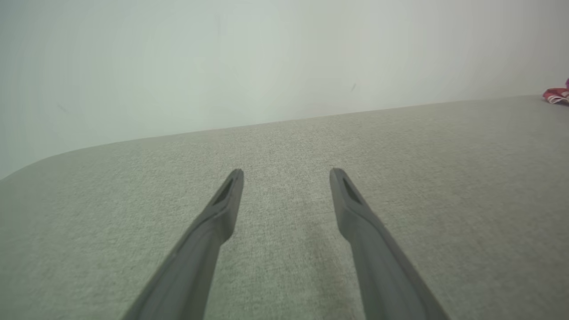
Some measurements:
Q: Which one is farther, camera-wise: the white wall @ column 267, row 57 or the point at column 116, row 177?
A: My answer is the white wall @ column 267, row 57.
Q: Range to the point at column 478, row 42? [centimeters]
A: Roughly 47.5 centimeters from the viewpoint.
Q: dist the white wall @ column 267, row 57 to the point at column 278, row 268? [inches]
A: Roughly 15.9 inches in a straight line.
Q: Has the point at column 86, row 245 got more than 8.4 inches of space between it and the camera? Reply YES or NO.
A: NO
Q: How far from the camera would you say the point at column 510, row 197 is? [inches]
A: Somewhere near 6.0 inches.
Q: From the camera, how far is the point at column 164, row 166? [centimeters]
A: About 22.2 centimeters.
